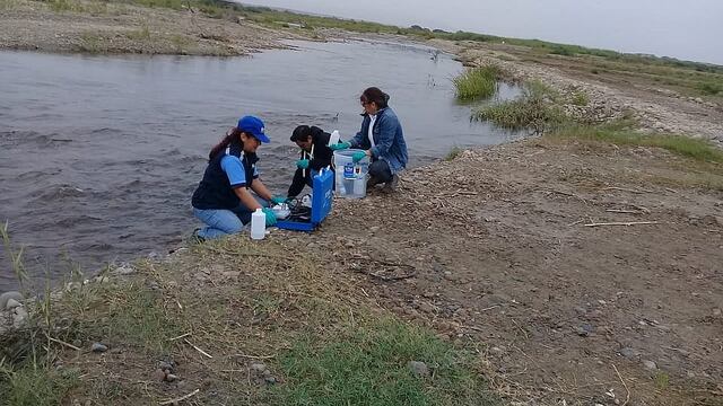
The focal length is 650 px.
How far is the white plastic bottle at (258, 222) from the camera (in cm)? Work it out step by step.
Endpoints: (258, 208), (258, 240)
Real size ≈ 30.5 cm
Size in the image = 240 − 208 = 32 px
Distance from the camera = focal length × real size ÷ size in the image = 650 × 30.5 ÷ 32 = 619.5 cm
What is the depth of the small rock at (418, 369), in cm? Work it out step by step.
Endpoints: (407, 366), (429, 370)
Real size ≈ 14.6 cm
Size in the image = √((429 − 407)² + (370 − 366)²) = 22 px
Distance from the camera = focal length × real size ÷ size in the image = 650 × 14.6 ÷ 22 = 431.4 cm
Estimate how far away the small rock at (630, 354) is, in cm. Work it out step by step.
Endpoints: (619, 350), (640, 356)
Real size ≈ 17.0 cm
Size in the image = √((640 − 619)² + (356 − 350)²) = 22 px
Distance from the camera = focal length × real size ÷ size in the image = 650 × 17.0 ÷ 22 = 502.3 cm
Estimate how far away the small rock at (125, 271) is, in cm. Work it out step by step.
Endpoints: (113, 271), (135, 270)
Real size ≈ 17.2 cm
Size in the image = √((135 − 113)² + (271 − 270)²) = 22 px
Distance from the camera = focal length × real size ÷ size in the image = 650 × 17.2 ÷ 22 = 508.2 cm
